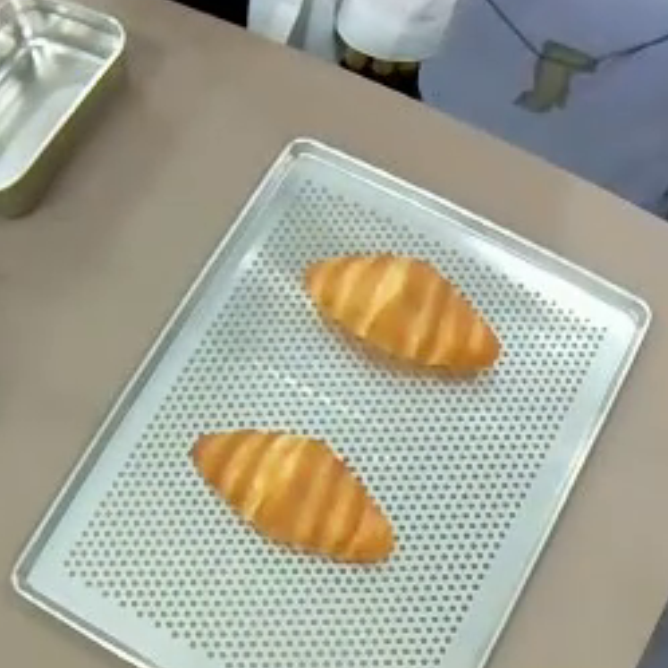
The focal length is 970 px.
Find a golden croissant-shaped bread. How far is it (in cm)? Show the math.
Location: (285, 484)
Edges: (236, 432), (367, 563)
Apparent size = √((367 − 236)² + (563 − 432)²) = 185 px
Real size ≈ 12.1 cm
Depth = focal length × real size ÷ apparent size = 970 × 12.1 ÷ 185 = 63.4 cm
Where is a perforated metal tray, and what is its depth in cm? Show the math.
Location: (339, 663)
Edges: (149, 355), (533, 564)
Apparent size = √((533 − 149)² + (564 − 355)²) = 437 px
Real size ≈ 30.9 cm
Depth = focal length × real size ÷ apparent size = 970 × 30.9 ÷ 437 = 68.6 cm
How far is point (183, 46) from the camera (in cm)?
77.0
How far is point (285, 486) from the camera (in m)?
0.618
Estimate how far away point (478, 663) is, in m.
0.625
